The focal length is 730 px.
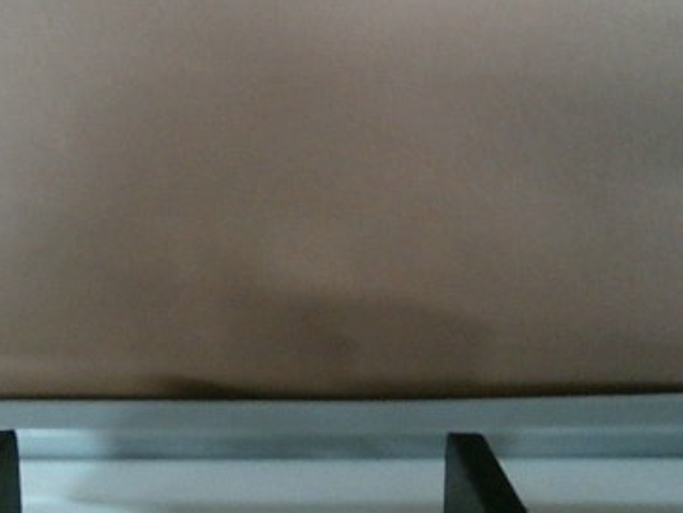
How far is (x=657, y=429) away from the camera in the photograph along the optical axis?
0.545ft

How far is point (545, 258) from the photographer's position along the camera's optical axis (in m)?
0.162

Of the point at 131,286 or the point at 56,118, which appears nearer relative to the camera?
the point at 56,118

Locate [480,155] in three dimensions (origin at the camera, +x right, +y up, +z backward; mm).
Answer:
(28, 21, -150)

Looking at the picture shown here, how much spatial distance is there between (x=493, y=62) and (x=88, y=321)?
0.110 metres

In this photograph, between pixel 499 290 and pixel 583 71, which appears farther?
pixel 499 290

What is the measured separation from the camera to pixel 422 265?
6.44 inches

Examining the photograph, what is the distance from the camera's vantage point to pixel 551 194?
154 mm

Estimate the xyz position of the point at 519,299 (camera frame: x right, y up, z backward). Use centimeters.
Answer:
(4.0, -0.9, -16.8)

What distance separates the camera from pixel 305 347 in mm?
175

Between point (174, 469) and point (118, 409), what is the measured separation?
21 mm

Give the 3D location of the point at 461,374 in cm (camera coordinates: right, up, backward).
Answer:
(2.8, -2.8, -17.9)

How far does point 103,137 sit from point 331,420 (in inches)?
3.24

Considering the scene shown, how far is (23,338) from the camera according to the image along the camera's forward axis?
0.176m

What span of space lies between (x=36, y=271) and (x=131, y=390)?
4.0 cm

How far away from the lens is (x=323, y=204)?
156 mm

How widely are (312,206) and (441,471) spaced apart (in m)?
0.066

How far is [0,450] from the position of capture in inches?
5.53

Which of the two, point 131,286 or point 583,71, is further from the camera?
point 131,286

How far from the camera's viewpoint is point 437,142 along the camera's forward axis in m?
0.149

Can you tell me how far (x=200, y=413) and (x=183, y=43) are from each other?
0.087 metres
